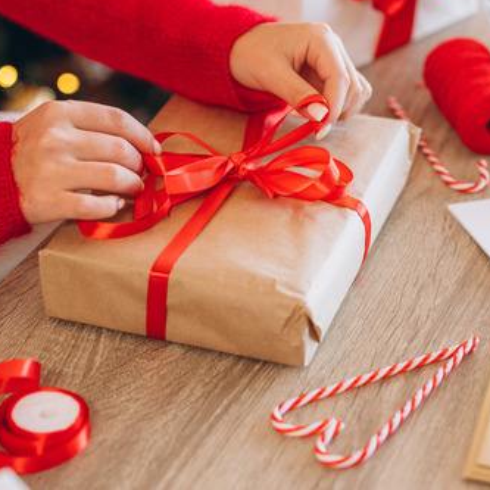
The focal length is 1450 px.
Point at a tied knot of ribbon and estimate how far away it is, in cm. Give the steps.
Position in the image: (221, 183)
Edge pixels: (86, 236), (321, 147)
Apparent span = √((321 − 86)² + (236 − 147)²) = 251 px
Actual span ≈ 19.3 cm
Distance from the camera = focal length × actual span / apparent span = 1450 × 19.3 / 251 = 111.5 cm
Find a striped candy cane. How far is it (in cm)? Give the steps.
Position in the image: (361, 381)
Edge pixels: (280, 433), (477, 343)
Apparent span = √((477 − 280)² + (433 − 343)²) = 217 px
Actual span ≈ 14.8 cm
Distance from the camera = focal length × actual span / apparent span = 1450 × 14.8 / 217 = 98.9 cm
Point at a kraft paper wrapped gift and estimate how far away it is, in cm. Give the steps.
Position in the image: (240, 247)
Edge pixels: (46, 312), (405, 183)
Apparent span = √((405 − 46)² + (312 − 183)²) = 381 px
Actual span ≈ 27.9 cm
Distance from the camera = focal length × actual span / apparent span = 1450 × 27.9 / 381 = 106.2 cm
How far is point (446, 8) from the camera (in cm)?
149.2
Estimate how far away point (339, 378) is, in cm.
103.6
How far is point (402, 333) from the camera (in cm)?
107.4
